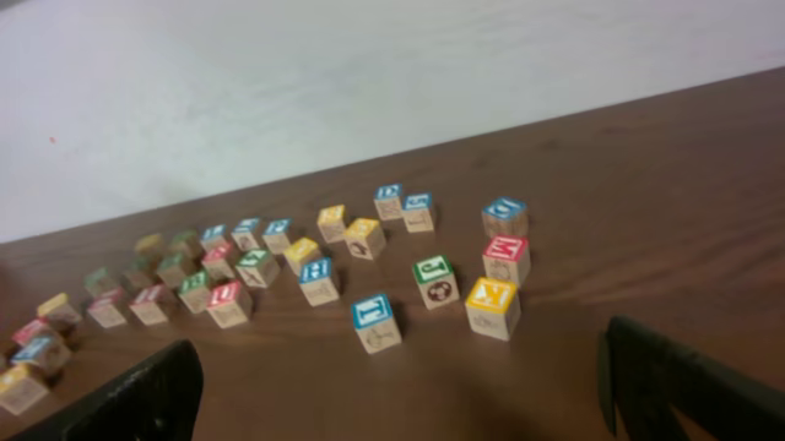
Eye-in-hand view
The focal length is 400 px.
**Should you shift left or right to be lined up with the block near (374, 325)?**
Left.

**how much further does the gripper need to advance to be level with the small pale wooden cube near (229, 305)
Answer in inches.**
Approximately 9.5 in.

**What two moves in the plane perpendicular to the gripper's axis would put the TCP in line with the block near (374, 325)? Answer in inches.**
0.5 in left, then 5.1 in down.

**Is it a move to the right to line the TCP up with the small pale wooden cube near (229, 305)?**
Nope.

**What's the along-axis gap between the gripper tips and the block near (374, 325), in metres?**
Approximately 0.172 m.

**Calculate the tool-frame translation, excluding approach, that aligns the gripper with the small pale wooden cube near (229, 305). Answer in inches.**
6.1 in left, then 6.5 in down.

